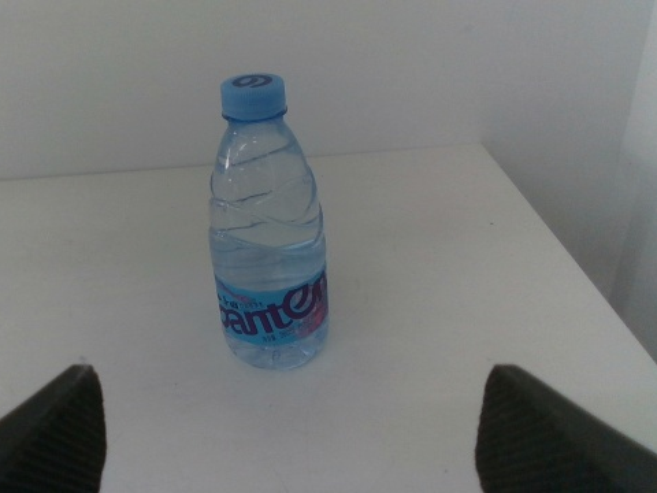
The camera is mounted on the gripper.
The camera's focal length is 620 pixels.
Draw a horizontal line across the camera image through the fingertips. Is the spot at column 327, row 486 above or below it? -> Below
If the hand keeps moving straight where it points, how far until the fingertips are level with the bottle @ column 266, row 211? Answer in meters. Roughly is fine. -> About 0.20 meters
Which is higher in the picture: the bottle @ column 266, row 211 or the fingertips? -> The bottle @ column 266, row 211
